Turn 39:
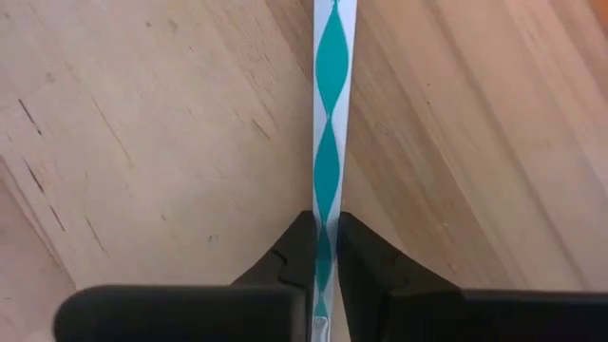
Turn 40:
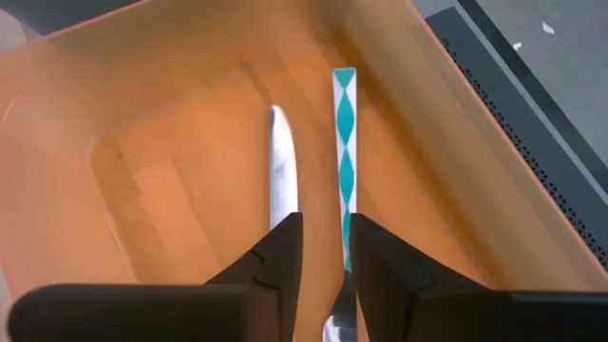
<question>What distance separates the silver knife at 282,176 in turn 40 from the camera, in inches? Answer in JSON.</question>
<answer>{"estimate_in": 6.8}</answer>
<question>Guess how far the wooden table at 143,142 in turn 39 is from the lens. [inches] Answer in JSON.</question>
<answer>{"estimate_in": 4.0}</answer>
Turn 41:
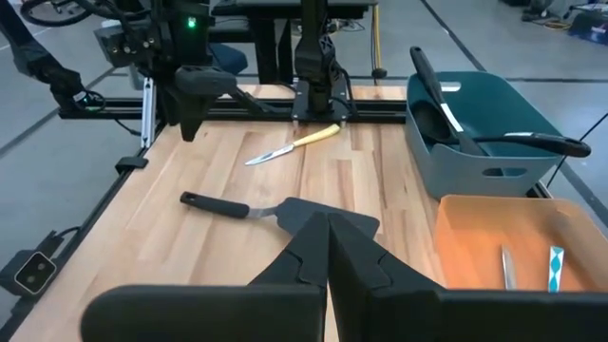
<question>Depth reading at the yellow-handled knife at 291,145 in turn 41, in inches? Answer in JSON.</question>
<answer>{"estimate_in": 25.2}</answer>
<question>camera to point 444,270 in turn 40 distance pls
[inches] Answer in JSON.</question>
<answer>{"estimate_in": 2.6}</answer>
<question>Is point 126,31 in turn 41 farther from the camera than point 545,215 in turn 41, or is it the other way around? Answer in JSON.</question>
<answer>{"estimate": "point 545,215 in turn 41"}</answer>
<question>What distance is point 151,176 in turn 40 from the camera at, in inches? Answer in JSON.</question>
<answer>{"estimate_in": 7.0}</answer>
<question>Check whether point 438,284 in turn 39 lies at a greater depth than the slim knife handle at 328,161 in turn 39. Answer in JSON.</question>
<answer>{"estimate": false}</answer>
